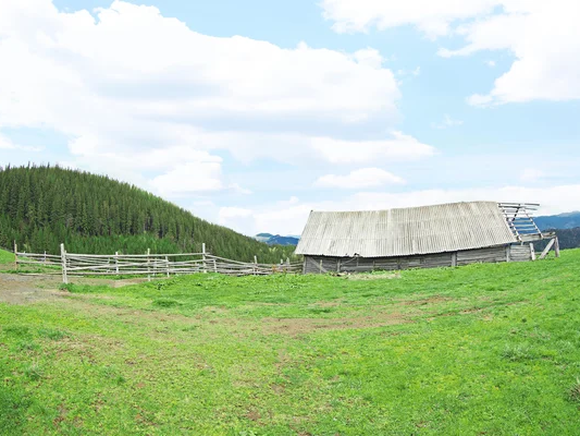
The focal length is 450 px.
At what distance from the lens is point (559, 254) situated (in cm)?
3482

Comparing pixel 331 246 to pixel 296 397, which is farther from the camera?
pixel 331 246

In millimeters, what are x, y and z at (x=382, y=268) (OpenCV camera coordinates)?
(8926, 4892, 43233)

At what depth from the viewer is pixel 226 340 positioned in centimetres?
1604

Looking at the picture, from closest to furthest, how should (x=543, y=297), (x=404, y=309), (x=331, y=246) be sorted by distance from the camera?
(x=543, y=297) → (x=404, y=309) → (x=331, y=246)

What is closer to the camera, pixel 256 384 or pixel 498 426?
pixel 498 426

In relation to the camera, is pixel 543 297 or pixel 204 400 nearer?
pixel 204 400

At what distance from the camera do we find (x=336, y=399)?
1165cm

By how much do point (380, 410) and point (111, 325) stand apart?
34.6 feet

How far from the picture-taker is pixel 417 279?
98.1 ft

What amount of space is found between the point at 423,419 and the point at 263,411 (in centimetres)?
379

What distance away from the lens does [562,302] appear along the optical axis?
15.9 metres

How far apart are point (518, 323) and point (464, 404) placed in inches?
212

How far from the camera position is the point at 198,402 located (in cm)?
1098

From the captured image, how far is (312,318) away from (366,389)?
807 centimetres

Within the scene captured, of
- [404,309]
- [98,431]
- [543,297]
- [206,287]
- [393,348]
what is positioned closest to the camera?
[98,431]

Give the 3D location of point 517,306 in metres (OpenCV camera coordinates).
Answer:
(8.71, 3.40, 17.03)

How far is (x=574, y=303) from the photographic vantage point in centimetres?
1536

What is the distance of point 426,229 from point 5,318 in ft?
118

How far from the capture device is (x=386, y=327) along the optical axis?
682 inches

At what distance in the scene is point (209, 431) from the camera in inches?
391

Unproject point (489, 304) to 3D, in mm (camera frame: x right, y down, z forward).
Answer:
(8399, 3654, 18786)

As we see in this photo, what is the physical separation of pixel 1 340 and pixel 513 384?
13.6 m
